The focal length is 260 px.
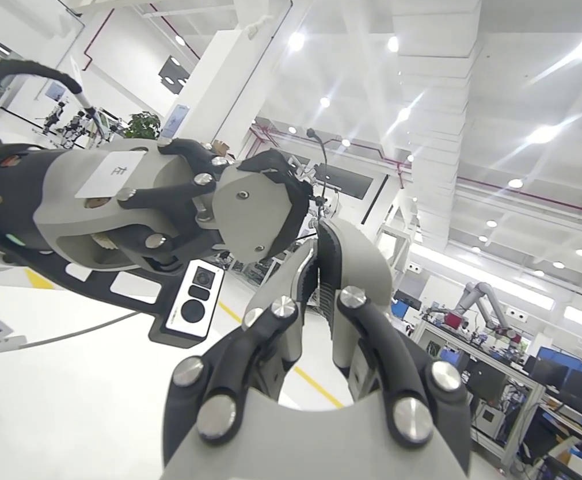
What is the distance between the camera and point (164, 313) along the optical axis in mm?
203

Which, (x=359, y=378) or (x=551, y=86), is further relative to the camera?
(x=551, y=86)

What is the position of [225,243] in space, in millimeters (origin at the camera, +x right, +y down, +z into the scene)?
(-34, 2, 141)

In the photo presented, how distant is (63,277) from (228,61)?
5229 millimetres

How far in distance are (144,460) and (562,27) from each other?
17.697 feet

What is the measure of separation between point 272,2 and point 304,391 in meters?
5.785

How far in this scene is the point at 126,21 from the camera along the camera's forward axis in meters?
6.486

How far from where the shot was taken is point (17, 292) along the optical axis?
1.758 ft

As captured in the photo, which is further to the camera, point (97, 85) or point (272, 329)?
point (97, 85)

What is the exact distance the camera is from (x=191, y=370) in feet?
0.234

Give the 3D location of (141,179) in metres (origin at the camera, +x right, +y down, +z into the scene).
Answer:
(-0.072, -0.030, 0.134)

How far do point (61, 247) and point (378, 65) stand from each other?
19.172 feet

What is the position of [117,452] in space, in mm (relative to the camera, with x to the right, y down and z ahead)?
(-213, 264, 348)

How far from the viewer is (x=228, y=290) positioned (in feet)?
11.345

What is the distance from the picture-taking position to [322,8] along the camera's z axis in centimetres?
455.4

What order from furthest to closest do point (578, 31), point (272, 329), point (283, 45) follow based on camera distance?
point (283, 45) → point (578, 31) → point (272, 329)

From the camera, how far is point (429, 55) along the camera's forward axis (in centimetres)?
380.1

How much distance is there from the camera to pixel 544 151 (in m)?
4.053

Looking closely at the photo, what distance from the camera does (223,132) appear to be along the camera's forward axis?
15.469ft

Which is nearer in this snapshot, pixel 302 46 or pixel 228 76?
pixel 228 76

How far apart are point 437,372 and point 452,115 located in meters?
5.582

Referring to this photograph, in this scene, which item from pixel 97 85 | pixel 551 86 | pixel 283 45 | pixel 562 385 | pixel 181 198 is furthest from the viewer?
pixel 97 85

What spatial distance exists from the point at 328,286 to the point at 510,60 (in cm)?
540.8
